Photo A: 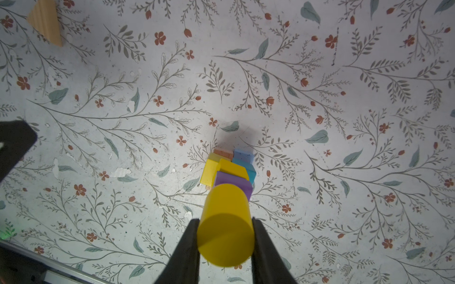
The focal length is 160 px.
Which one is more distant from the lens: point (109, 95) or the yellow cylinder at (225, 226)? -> Point (109, 95)
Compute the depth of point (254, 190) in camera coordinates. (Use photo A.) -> 0.250 m
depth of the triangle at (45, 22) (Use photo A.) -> 0.204 m
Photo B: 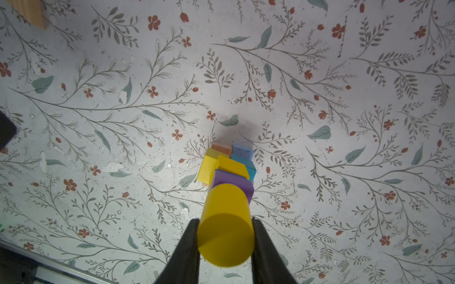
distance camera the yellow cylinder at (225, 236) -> 0.079 m
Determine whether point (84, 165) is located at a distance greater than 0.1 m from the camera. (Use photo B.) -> Yep
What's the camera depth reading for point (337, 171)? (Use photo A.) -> 0.245 m
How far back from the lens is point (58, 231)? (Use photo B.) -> 0.251 m
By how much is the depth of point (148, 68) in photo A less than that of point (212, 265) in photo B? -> 0.042 m
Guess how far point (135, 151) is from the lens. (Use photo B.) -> 0.230 m
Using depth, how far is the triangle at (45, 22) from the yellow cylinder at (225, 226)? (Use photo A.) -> 0.319 m
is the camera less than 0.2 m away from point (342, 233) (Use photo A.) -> Nope
